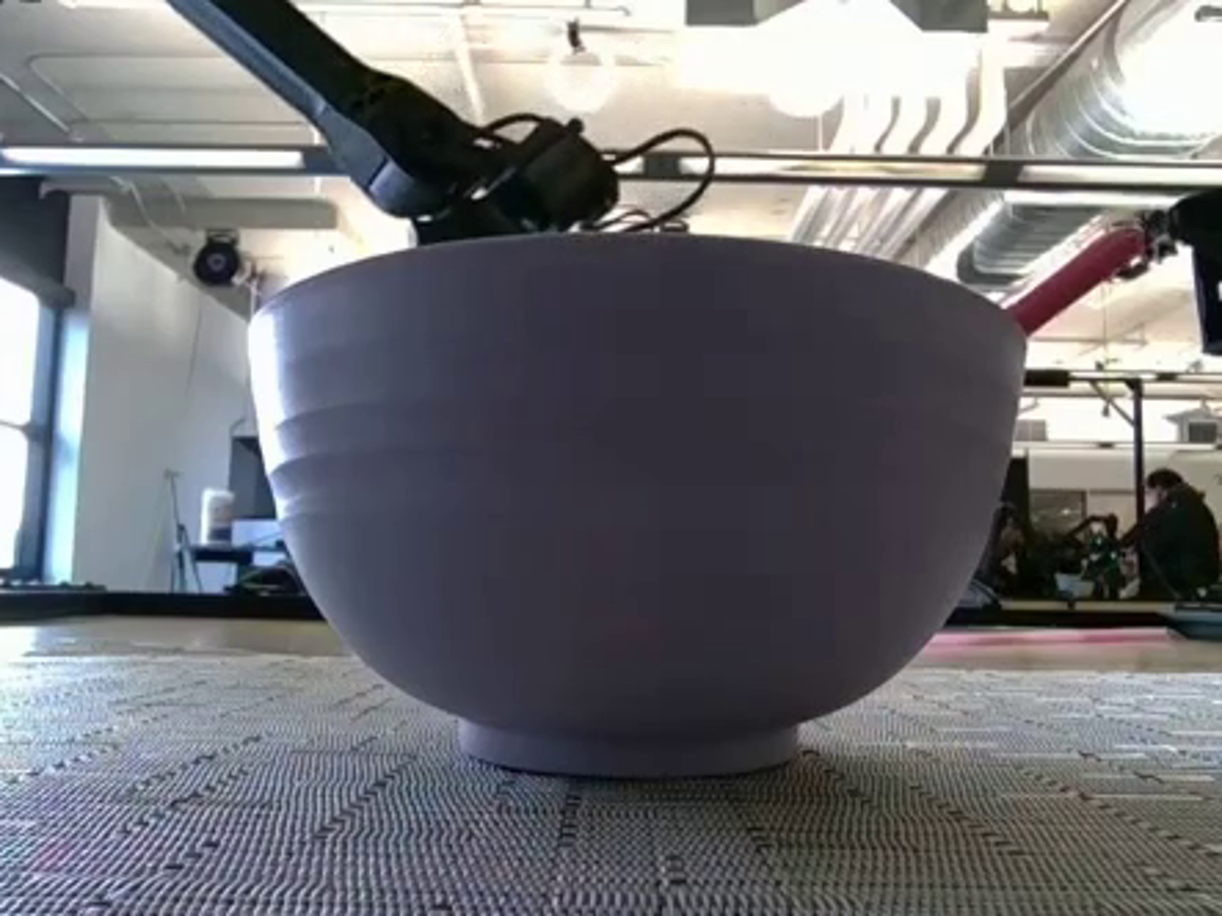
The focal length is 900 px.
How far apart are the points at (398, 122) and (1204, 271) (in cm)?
44.9
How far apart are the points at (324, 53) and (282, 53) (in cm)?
2.5
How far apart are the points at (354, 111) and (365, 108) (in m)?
0.007
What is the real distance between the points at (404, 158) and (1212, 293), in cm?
44.6
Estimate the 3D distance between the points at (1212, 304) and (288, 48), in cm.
51.9
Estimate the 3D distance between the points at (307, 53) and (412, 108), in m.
0.066
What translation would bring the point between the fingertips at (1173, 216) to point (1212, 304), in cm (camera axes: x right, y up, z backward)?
7.2, -1.6, -8.6
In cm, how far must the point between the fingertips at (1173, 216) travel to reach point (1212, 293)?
11.3
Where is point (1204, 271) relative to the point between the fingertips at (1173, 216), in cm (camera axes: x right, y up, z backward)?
7.1, 0.1, -9.0
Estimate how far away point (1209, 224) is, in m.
0.344
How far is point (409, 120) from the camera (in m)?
0.549
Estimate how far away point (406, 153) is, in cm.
54.7
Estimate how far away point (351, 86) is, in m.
0.545
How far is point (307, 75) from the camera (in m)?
0.532
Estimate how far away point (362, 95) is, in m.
0.544
